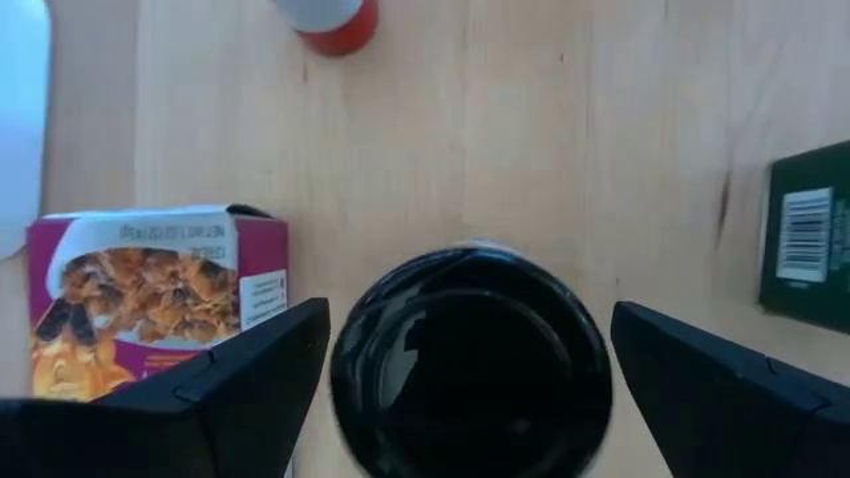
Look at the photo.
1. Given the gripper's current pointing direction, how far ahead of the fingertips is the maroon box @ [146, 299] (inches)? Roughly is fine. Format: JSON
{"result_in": 1}
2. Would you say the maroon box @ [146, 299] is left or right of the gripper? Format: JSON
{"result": "left"}
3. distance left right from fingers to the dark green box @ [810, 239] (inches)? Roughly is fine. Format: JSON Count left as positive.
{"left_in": -4}
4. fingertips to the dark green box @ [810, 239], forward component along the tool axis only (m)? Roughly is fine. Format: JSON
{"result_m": 0.03}
